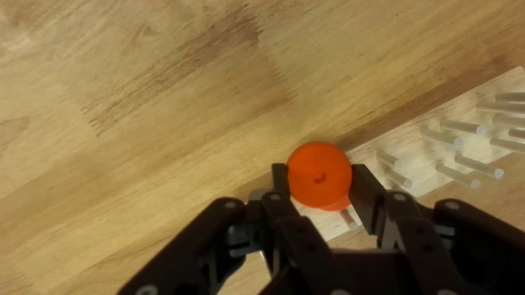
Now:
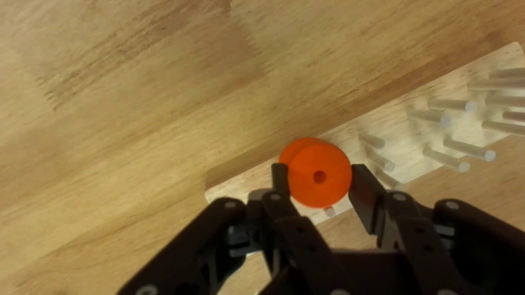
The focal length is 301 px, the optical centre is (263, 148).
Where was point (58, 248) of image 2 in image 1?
[100, 261]
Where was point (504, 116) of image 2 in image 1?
[510, 134]
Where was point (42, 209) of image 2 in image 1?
[86, 226]
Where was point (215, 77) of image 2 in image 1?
[244, 103]
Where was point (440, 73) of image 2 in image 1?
[450, 95]
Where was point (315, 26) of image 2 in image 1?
[335, 54]
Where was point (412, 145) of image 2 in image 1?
[426, 161]
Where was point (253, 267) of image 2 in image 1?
hidden
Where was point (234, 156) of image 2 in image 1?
[262, 174]
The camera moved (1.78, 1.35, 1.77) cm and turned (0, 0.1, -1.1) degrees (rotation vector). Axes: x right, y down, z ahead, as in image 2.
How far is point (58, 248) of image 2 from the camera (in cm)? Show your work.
In image 1: (100, 261)
Lens distortion: small
Without the rotation = (100, 261) rotated by (0, -0.1, 1.1) degrees = (97, 258)
Disparity in x = 97 - 58 = 39 px
Pixels from centre = 97 - 263 = -166 px
Depth = (focal length × move right - pixels from centre × move ahead) / disparity = (301 × 1.78 - (-166) × 1.77) / 39 = (535.78 - (-293.82)) / 39 = 829.6 / 39 = 21.3 cm
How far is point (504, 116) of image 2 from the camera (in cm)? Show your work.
In image 1: (510, 134)
Lens distortion: small
Without the rotation = (510, 134) rotated by (0, -0.1, 1.1) degrees = (509, 139)
Disparity in y = 139 - 116 = 23 px
Pixels from centre = 139 - 148 = -9 px
Depth = (focal length × move down - pixels from centre × move ahead) / disparity = (301 × 1.35 - (-9) × 1.77) / 23 = (406.35 - (-15.93)) / 23 = 422.28 / 23 = 18.4 cm
